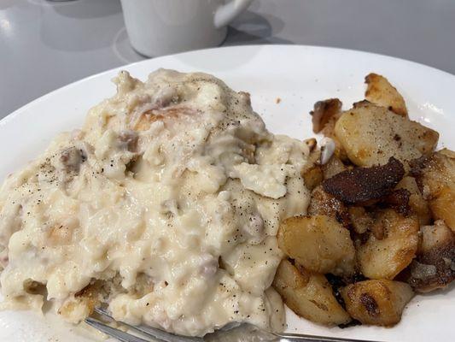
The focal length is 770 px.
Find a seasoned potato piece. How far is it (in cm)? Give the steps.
Location: (382, 136)
Edges: (335, 129), (436, 143)
Apparent size = √((436 − 335)² + (143 − 129)²) = 102 px
Actual size ≈ 4.8 cm
Depth = focal length × actual size / apparent size = 770 × 4.8 / 102 = 36.2 cm
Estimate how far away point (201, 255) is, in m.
0.33
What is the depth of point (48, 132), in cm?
40.6
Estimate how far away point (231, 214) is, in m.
0.33
